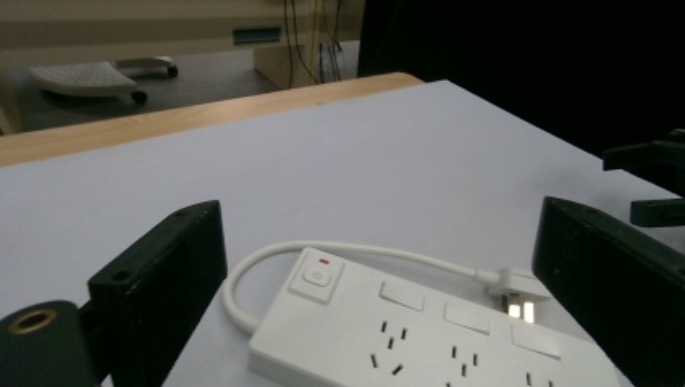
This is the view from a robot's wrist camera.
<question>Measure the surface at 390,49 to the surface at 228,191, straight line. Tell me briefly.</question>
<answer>About 125.3 cm apart.</answer>
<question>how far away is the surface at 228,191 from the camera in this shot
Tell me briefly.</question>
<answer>It's 33.1 cm away.</answer>
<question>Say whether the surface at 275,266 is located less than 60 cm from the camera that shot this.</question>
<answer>Yes.</answer>
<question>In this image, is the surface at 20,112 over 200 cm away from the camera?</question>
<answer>No.</answer>
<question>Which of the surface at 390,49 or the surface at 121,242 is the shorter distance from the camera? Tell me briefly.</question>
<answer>The surface at 121,242, by the look of it.</answer>
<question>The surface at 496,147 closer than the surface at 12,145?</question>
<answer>No.</answer>
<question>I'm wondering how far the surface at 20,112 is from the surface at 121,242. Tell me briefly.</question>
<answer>Roughly 160.8 cm.</answer>
